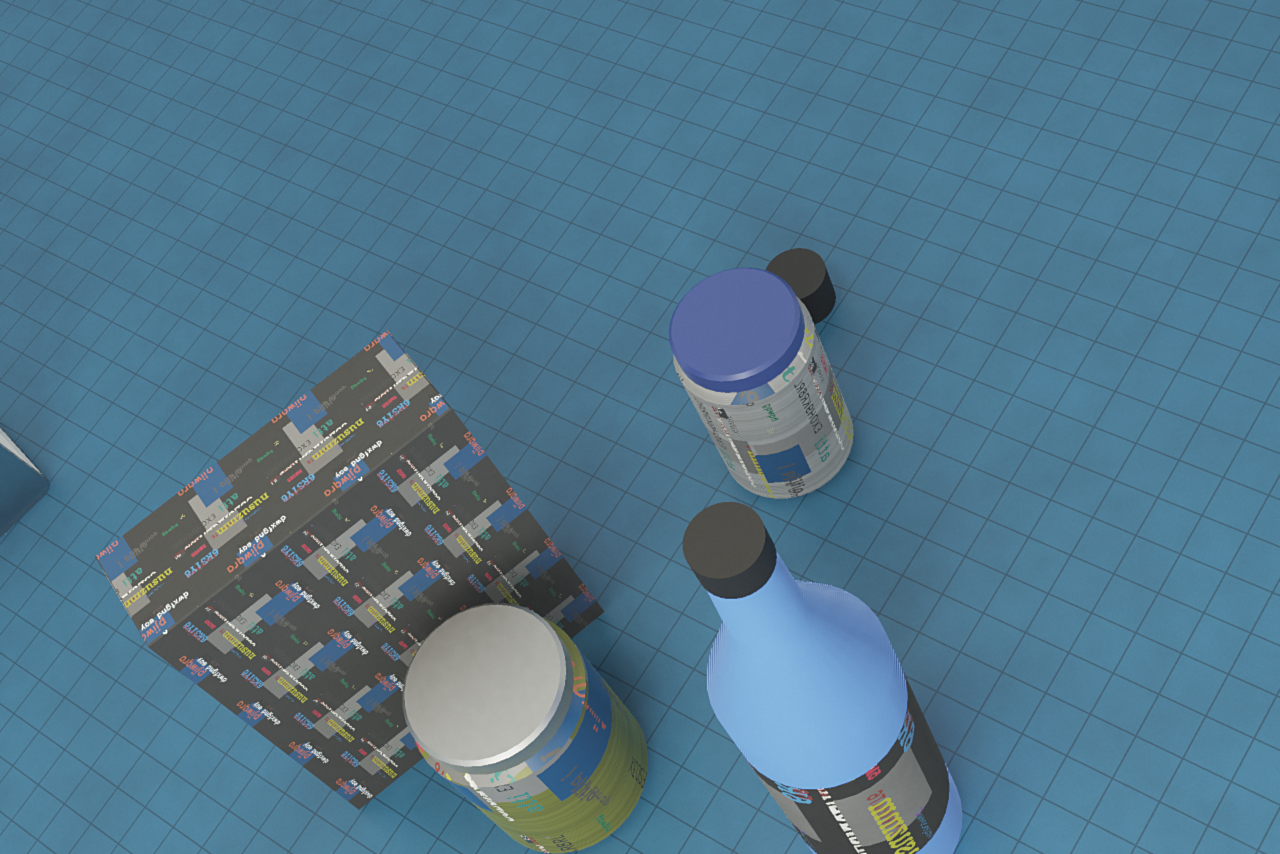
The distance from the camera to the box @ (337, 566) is 83 centimetres.
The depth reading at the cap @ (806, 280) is 102 centimetres.
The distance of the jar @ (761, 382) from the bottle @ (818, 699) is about 23 centimetres.
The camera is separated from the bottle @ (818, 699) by 69 centimetres.
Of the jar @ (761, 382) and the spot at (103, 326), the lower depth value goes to the jar @ (761, 382).
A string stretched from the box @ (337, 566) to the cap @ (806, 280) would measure 33 centimetres.
